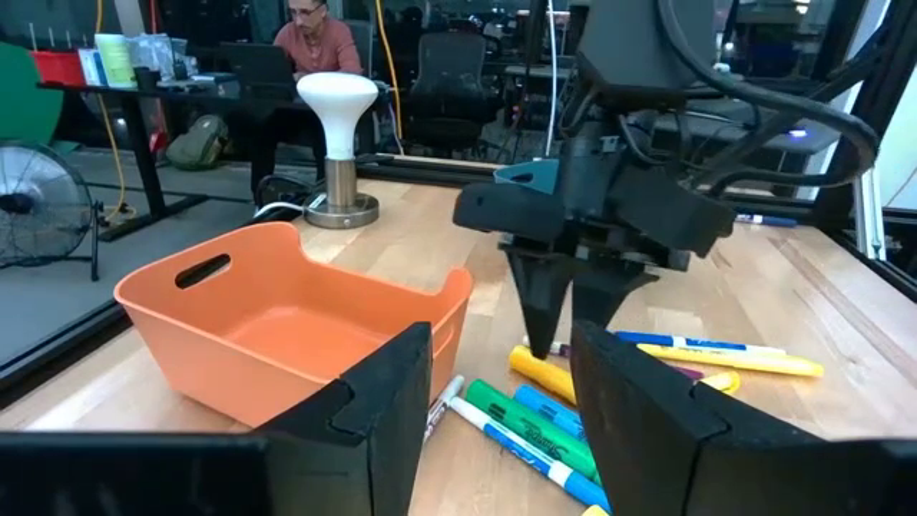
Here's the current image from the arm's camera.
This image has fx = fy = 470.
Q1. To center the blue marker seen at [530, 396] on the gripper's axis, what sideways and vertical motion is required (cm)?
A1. Aligning the claw with the blue marker seen at [530, 396] in gripper coordinates takes 3.5 centimeters to the right and 13.3 centimeters down.

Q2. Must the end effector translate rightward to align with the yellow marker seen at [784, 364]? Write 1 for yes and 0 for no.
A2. 1

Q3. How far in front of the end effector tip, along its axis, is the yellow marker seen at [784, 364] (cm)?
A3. Around 21.4 centimeters forward.

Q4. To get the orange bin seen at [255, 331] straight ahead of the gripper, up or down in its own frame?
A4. In the tool frame, pointing straight at the orange bin seen at [255, 331] requires the gripper to move down.

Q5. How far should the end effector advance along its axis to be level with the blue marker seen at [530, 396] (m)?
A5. 0.163 meters along the approach axis.

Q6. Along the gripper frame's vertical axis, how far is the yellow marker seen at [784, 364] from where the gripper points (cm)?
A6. In the tool frame, the vertical correction needed to align with the yellow marker seen at [784, 364] is 14.2 centimeters down.

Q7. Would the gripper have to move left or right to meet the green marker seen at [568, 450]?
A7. For the green marker seen at [568, 450], it's right.

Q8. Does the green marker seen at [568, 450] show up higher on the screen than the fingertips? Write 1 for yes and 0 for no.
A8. 0.

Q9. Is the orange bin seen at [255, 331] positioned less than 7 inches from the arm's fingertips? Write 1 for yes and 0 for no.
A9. 0

